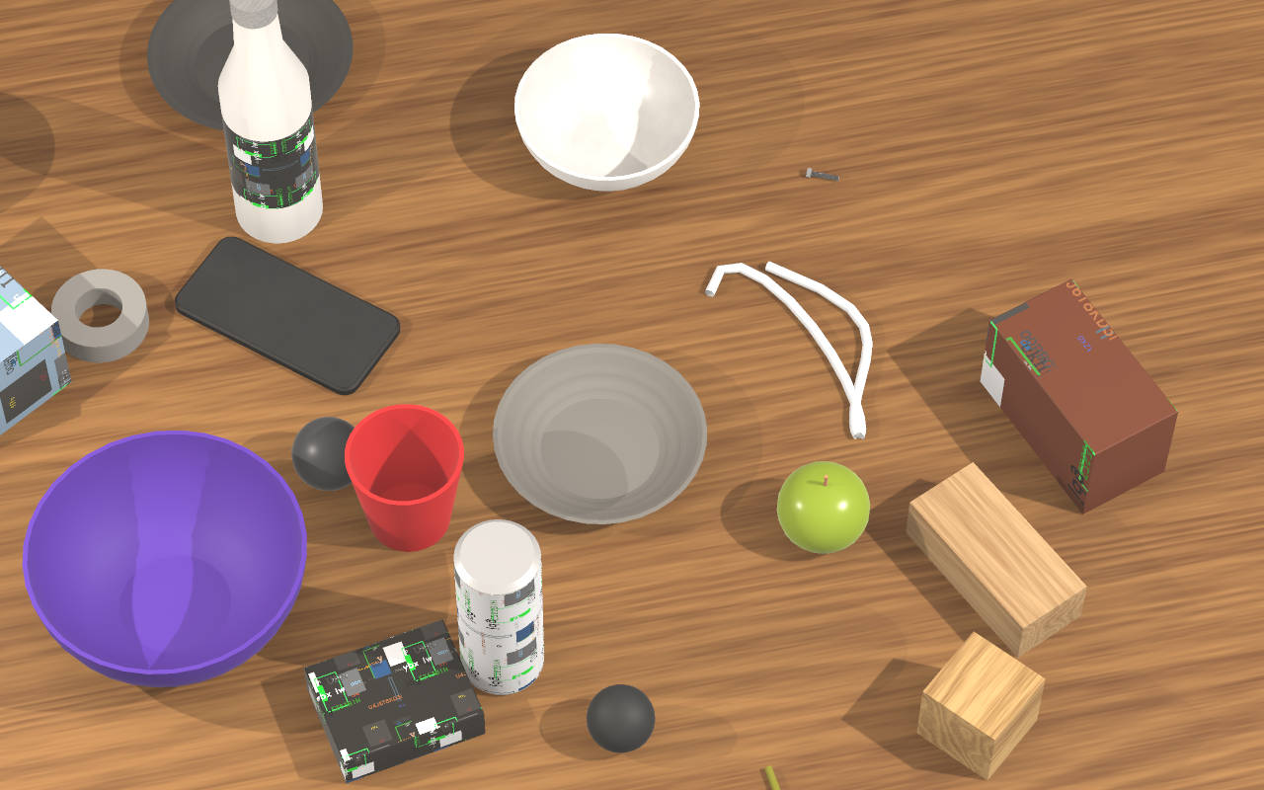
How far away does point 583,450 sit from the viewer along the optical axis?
2.45m

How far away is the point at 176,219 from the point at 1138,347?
26.01 inches

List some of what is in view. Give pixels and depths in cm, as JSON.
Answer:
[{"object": "cube", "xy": [980, 705], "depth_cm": 228.9}, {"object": "can", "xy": [500, 606], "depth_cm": 225.5}]

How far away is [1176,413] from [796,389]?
25.8 centimetres

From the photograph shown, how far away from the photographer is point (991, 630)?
2.38 m

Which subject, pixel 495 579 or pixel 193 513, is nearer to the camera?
pixel 495 579

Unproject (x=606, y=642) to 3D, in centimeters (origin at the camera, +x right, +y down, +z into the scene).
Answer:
(-1.6, 15.8, 237.4)

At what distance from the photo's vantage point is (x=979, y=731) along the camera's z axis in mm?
2282

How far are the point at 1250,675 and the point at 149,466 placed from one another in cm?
71.6

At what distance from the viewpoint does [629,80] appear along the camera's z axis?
2.60m

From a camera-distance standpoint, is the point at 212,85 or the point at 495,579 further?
the point at 212,85

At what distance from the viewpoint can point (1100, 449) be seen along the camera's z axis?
7.769ft

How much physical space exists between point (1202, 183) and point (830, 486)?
0.39m

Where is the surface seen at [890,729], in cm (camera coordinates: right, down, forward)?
(16.2, 21.0, 234.1)

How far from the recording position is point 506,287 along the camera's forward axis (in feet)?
8.28

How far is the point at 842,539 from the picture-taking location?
2.38 m

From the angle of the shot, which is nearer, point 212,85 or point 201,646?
point 201,646

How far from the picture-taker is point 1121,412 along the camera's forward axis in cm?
238.4
